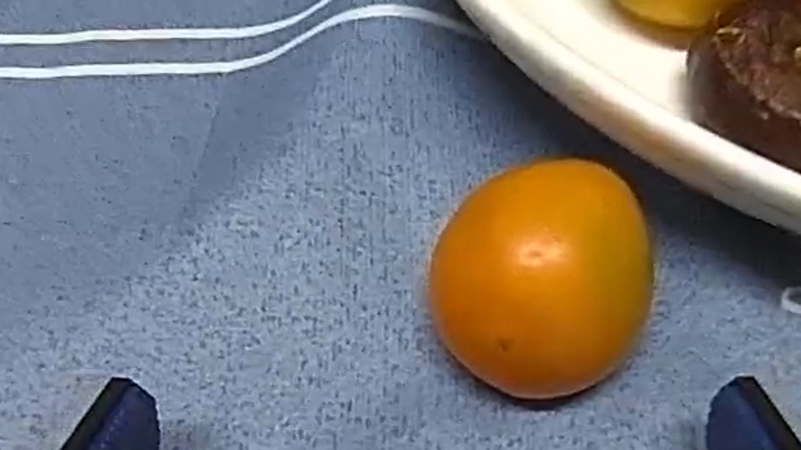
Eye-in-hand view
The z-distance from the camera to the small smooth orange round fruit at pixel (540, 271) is 11.8 cm.
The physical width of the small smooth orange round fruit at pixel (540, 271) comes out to 3.6 cm.
